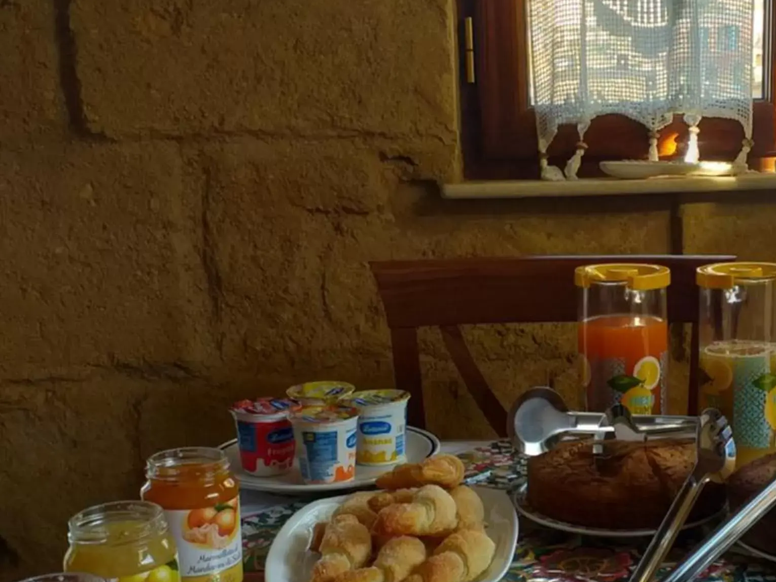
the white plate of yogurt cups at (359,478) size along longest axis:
0.22 meters.
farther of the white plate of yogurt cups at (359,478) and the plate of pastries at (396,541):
The white plate of yogurt cups.
